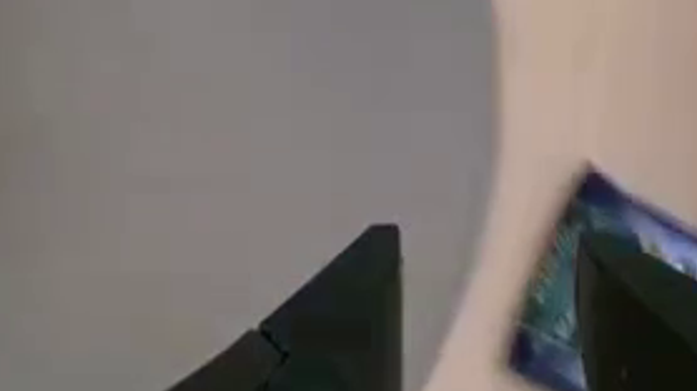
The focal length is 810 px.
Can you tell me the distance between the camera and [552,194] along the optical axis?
24.3 centimetres

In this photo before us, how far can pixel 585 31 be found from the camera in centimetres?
26.0

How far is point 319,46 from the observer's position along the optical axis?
238mm

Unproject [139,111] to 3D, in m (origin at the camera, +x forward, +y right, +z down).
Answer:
(0.223, -0.056, -0.023)

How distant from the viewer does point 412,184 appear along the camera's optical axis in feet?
0.767

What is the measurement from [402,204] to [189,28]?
78 mm

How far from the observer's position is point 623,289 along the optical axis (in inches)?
3.28

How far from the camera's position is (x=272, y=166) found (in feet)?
0.744

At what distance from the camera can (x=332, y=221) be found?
226mm

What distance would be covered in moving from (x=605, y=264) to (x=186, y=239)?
0.476 feet

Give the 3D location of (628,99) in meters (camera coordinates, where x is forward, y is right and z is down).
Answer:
(0.257, 0.091, -0.031)

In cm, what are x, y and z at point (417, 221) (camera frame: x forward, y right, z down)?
(23.1, 2.0, 0.7)

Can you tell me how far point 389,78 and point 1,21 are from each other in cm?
10.7

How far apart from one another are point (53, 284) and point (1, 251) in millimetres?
15

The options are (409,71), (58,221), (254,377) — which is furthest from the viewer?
(409,71)

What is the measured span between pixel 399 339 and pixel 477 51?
16.4cm

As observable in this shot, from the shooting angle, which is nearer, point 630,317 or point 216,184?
point 630,317

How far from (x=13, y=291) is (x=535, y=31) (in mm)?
168

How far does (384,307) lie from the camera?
8.7 cm

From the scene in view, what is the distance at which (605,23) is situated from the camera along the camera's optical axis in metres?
0.262

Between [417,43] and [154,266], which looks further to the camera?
[417,43]

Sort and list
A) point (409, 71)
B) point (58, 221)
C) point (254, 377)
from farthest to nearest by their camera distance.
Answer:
point (409, 71) > point (58, 221) > point (254, 377)
